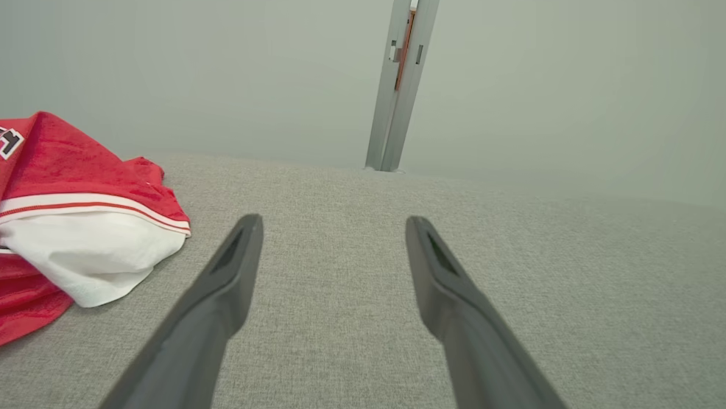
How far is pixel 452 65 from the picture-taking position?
2.402 feet

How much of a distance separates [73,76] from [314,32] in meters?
0.477

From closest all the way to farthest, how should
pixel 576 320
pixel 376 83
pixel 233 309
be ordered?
pixel 233 309 → pixel 576 320 → pixel 376 83

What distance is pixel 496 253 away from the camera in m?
0.350

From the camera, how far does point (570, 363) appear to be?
0.256 m

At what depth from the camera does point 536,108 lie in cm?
79.9

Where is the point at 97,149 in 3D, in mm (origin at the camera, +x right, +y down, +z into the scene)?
(-209, -43, 259)

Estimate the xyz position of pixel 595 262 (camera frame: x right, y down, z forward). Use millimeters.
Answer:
(222, 56, 366)

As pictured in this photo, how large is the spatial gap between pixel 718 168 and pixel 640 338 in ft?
3.111

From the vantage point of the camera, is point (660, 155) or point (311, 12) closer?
point (311, 12)

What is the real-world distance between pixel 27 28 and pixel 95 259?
0.676m

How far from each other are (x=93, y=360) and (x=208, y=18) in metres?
0.623

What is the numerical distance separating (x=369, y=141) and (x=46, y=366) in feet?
2.217

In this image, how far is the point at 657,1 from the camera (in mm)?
722

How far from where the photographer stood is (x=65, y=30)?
59.2 cm

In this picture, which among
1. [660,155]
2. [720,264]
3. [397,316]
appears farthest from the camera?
[660,155]

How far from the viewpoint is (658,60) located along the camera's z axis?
30.73 inches

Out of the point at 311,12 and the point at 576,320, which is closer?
the point at 576,320

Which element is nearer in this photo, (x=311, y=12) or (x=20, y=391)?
(x=20, y=391)

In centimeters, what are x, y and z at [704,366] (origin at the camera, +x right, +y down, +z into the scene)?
(25.1, 11.9, 27.7)

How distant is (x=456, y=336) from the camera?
0.075m

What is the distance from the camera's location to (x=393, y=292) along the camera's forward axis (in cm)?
28.2

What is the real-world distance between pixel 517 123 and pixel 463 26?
24.1 centimetres
